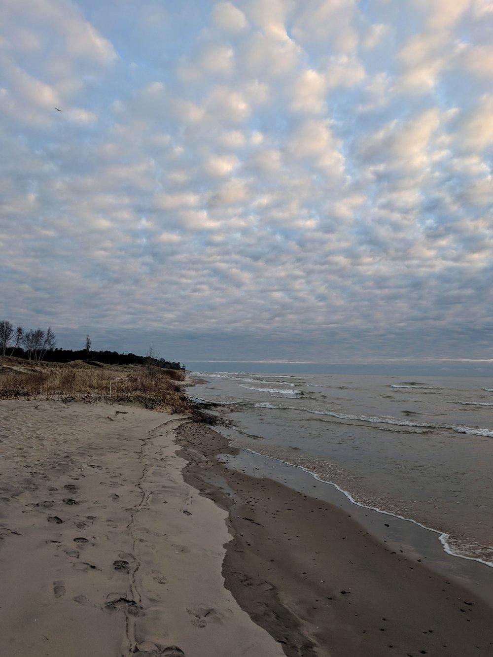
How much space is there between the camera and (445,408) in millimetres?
26172

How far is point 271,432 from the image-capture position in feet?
51.3

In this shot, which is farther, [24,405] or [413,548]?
[24,405]

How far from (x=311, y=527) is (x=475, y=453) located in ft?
29.9

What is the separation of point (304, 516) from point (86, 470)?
4.36m

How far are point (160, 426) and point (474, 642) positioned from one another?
12485 mm

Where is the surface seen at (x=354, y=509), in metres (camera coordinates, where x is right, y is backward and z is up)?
(2.21, -7.13, -3.71)

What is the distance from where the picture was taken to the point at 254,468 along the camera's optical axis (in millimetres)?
9891

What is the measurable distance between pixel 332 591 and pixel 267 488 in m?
4.10

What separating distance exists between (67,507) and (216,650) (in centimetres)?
322

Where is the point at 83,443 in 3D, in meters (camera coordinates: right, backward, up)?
(-4.30, -9.20, -3.03)

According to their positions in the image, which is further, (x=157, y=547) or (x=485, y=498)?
(x=485, y=498)

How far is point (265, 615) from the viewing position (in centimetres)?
344

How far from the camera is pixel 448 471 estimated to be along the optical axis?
9938 mm

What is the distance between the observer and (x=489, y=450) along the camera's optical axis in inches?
497

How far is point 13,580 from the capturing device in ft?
10.2

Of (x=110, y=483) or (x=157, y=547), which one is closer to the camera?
(x=157, y=547)

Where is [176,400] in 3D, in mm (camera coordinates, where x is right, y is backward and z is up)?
(-4326, -21438, -4432)

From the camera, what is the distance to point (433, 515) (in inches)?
271

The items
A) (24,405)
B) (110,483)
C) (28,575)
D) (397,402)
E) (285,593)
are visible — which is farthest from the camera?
(397,402)

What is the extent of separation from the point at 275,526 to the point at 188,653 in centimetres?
359

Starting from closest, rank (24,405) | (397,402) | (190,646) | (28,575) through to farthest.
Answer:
(190,646) < (28,575) < (24,405) < (397,402)

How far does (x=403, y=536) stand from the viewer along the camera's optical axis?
5930mm
